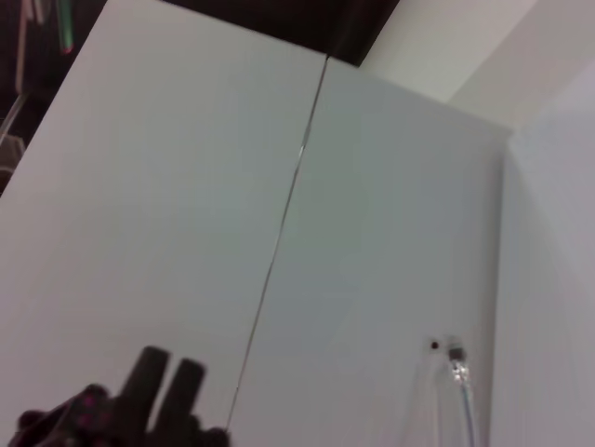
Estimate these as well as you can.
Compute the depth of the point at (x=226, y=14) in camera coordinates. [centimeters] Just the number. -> 439.4
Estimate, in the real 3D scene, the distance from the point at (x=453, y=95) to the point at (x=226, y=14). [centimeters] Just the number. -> 290.6
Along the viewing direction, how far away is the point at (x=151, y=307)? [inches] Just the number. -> 29.3
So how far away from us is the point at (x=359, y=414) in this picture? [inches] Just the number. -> 30.3
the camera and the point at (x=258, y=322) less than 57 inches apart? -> Yes.
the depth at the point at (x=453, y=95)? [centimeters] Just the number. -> 198.5
